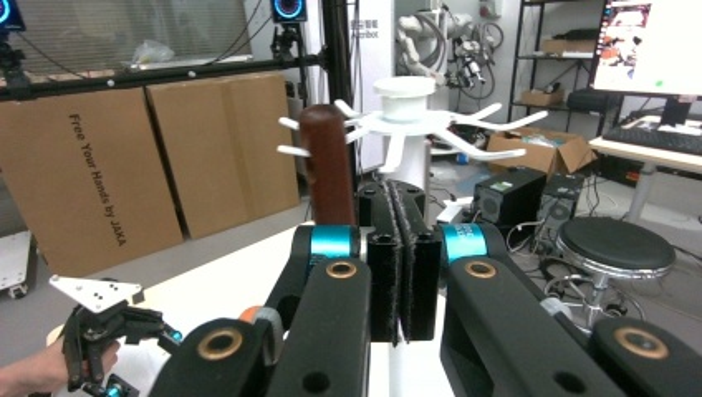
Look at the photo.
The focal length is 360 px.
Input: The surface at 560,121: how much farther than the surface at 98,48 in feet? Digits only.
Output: 1.9
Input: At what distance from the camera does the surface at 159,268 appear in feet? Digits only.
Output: 6.4
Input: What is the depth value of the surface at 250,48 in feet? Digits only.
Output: 9.1
